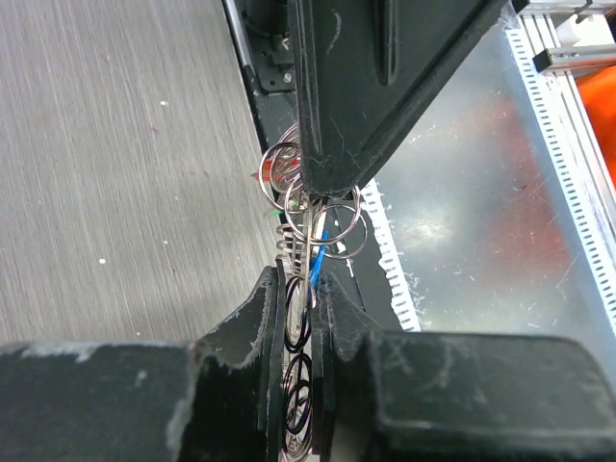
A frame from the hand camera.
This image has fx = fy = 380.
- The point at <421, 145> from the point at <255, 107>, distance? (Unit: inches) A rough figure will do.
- Around 9 inches, point to point.
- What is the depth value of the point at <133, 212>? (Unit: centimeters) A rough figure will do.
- Maybe 39 centimeters.
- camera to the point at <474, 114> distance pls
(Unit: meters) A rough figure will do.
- It's about 0.57 meters away.
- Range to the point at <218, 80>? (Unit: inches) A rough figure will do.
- Its depth is about 18 inches.
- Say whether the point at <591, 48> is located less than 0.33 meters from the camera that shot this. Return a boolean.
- False
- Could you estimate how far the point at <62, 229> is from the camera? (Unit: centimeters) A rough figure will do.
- The camera is 37 centimeters from the point at <62, 229>.
